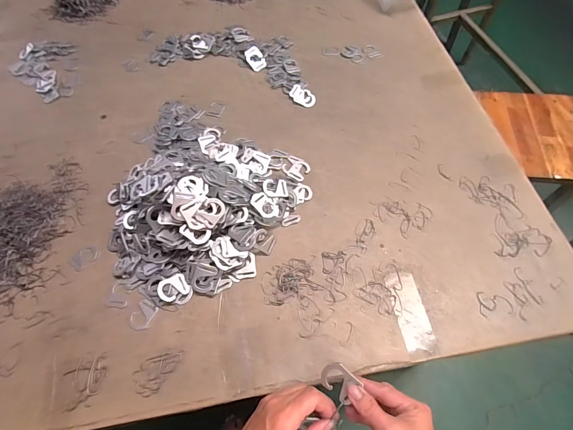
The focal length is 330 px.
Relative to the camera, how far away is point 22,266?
0.559 metres

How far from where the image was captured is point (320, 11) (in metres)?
0.885

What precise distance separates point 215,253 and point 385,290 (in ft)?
0.911

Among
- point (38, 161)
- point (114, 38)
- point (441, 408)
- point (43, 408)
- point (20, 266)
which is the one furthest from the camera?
point (441, 408)

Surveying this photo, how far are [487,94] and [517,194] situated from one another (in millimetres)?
487

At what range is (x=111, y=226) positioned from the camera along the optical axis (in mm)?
585

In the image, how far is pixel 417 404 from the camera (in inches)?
13.56

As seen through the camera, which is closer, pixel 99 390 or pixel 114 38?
pixel 99 390

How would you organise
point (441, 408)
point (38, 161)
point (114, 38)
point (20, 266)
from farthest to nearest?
1. point (441, 408)
2. point (114, 38)
3. point (38, 161)
4. point (20, 266)

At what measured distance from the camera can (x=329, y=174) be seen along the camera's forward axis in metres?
0.639

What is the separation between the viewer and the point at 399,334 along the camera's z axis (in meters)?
0.495

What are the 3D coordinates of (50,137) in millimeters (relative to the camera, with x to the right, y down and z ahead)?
(-489, -161, 684)

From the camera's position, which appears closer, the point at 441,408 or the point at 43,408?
the point at 43,408

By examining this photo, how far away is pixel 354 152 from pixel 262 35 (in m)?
0.432

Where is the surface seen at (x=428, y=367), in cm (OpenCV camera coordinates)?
(50.8, 54.6, 118.2)

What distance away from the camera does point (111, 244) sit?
563 mm

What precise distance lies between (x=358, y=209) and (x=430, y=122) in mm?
260

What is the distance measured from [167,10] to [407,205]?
802mm

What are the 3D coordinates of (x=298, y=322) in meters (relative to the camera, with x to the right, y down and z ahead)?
(0.019, 0.165, 0.508)

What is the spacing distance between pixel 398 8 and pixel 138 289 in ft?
2.983

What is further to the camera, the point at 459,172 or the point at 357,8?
the point at 357,8

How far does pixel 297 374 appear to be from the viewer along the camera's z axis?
1.572ft

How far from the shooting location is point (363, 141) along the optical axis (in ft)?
2.196
